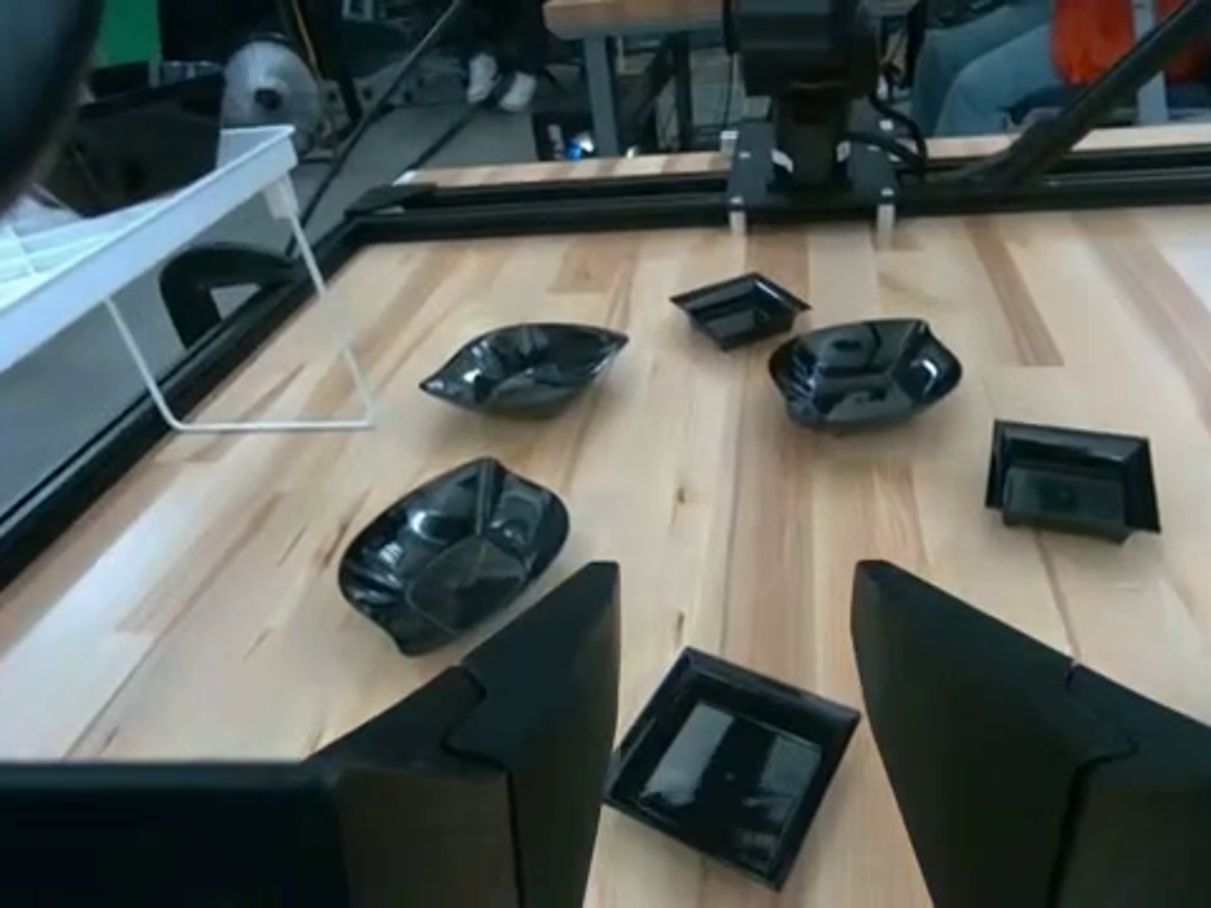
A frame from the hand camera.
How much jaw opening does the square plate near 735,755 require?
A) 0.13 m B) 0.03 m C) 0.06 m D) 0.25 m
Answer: C) 0.06 m
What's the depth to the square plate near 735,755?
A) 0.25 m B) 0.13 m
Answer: A) 0.25 m
